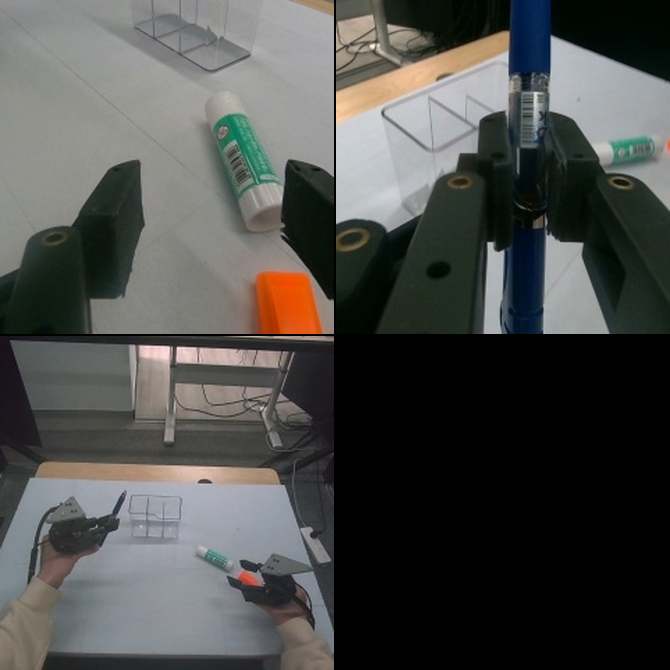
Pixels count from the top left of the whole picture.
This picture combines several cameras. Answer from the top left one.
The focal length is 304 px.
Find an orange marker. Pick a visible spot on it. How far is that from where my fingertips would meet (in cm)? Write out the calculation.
Where the fingertips would meet: at (209, 183), depth ≈ 11.2 cm
Orange marker: at (286, 300), depth ≈ 12.7 cm
Forward = object depth − fingertip depth = 12.7 − 11.2 = 1.5 cm
Right of the fingertips ≈ 3.3 cm
Down from the fingertips ≈ 5.0 cm
Straight-line distance = √(forward² + right² + down²) = √(1.5² + 3.3² + 5.0²) = 6.2 cm
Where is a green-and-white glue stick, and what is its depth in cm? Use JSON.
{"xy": [242, 166], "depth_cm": 16.6}
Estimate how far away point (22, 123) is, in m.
0.221
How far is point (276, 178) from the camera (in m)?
0.161
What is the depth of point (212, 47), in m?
0.256
